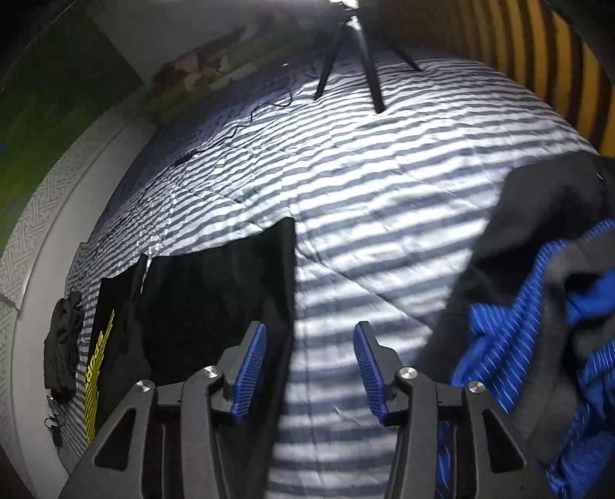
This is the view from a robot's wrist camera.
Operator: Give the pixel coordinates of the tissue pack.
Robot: I'd need a view that shows the tissue pack, and this one doesn't.
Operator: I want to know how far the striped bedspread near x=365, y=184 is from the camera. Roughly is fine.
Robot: Somewhere near 19 cm.
